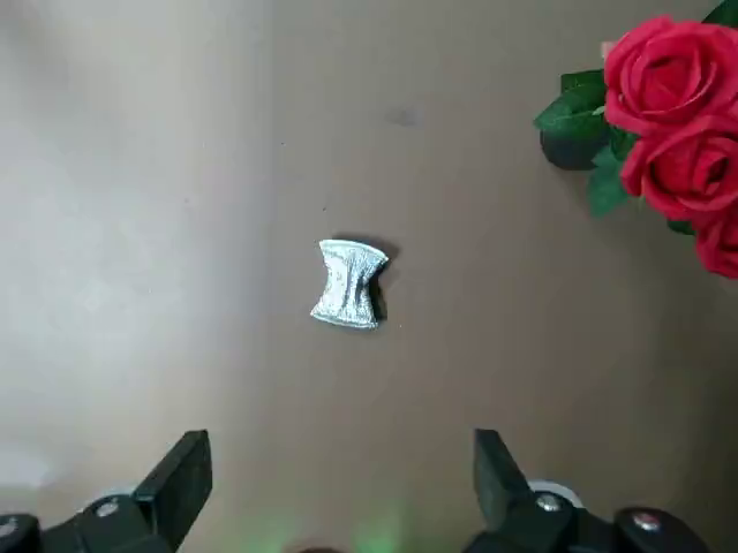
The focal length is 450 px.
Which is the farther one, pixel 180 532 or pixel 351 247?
pixel 351 247

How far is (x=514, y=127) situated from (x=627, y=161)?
1.154 ft

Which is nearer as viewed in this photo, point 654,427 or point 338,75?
point 338,75

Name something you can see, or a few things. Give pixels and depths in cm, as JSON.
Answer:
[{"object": "silver sponge cloth", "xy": [346, 283], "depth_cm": 61.4}]

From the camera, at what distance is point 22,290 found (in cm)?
64.9

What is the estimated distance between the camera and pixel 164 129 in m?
0.599

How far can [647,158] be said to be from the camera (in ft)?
0.833

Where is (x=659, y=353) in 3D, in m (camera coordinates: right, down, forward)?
(0.414, 0.107, 0.636)

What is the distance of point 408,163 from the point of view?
597 millimetres

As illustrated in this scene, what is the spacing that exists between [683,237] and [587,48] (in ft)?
0.931

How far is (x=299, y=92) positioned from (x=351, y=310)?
29.9 centimetres

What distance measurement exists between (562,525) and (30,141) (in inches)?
30.04

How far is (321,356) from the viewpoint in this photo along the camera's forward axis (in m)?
0.654

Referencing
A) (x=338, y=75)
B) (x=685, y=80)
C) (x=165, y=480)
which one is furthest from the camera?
(x=338, y=75)

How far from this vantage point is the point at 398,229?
61.5 centimetres

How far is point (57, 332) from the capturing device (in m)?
0.660

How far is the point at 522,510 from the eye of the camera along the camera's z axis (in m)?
0.093

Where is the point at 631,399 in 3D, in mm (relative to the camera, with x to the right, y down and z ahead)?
(383, 177, 650)
